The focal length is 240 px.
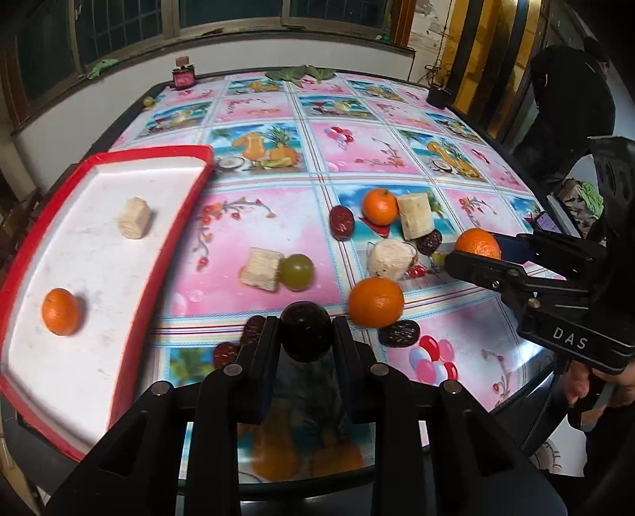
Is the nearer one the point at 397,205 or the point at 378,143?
the point at 397,205

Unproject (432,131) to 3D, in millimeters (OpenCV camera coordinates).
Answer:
(240, -243, 371)

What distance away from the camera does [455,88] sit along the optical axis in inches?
40.80

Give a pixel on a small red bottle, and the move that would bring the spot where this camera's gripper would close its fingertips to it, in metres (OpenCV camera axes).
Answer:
(183,75), offset (-0.296, -0.487, 0.284)

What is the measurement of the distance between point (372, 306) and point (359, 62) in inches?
59.22

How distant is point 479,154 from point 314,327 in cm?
48.0

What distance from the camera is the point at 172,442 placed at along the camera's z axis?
4.9cm

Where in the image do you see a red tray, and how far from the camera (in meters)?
(175, 152), 0.228 meters

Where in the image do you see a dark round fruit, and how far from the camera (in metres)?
[306, 332], 0.109 metres

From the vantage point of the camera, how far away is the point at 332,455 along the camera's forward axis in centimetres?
11.1

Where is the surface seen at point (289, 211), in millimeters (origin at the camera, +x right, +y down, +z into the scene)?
(-14, -44, 218)

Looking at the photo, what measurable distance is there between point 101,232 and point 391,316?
0.266 m

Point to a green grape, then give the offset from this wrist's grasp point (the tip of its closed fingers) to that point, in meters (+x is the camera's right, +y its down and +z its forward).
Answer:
(297,270), offset (-0.005, -0.028, 0.028)

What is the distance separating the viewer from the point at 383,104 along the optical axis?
420mm

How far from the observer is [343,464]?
0.107 m

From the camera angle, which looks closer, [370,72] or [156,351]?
[156,351]

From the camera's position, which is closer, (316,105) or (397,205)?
(397,205)

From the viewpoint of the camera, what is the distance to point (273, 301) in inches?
6.60

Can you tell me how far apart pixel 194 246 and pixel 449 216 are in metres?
0.260

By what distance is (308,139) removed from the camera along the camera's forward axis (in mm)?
295

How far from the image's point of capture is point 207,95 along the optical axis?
1.334 ft

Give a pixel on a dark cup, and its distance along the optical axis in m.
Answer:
[437, 95], 0.464 m

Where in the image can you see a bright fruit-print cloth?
[357, 146]
